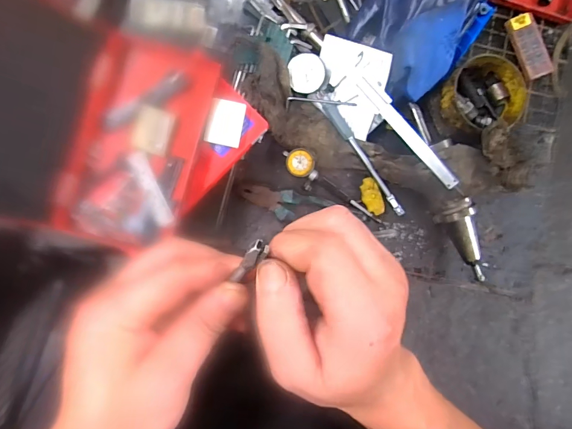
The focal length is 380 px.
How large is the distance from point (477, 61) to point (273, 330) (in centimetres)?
52.0

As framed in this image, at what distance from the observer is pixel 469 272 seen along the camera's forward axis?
0.57 m

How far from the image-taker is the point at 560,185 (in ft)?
4.53

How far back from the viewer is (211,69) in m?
0.43

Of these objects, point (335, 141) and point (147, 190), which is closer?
point (147, 190)

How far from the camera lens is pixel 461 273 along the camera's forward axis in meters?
0.58

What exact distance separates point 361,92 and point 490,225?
288mm

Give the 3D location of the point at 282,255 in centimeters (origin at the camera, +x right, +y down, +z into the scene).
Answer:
(-0.2, 2.0, 18.7)

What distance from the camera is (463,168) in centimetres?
50.4

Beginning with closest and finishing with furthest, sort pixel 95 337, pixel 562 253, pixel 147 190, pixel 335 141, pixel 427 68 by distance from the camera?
1. pixel 95 337
2. pixel 147 190
3. pixel 427 68
4. pixel 335 141
5. pixel 562 253

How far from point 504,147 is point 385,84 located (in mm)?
182

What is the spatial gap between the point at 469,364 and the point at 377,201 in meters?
1.05

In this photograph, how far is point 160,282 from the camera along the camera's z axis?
19.3cm

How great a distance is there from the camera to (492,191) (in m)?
0.58

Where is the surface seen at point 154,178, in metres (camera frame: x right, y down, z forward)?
(-0.155, -0.042, 0.441)

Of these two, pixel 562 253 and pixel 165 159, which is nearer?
pixel 165 159

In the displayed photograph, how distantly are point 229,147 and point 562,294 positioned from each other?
5.120 feet

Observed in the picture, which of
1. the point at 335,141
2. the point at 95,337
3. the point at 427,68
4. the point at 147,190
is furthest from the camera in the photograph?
the point at 335,141

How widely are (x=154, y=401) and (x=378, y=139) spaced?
48.0 centimetres

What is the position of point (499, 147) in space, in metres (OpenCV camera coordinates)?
(0.288, -0.091, 0.507)

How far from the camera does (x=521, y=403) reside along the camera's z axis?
1326 millimetres

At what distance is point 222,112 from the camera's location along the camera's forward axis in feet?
1.46
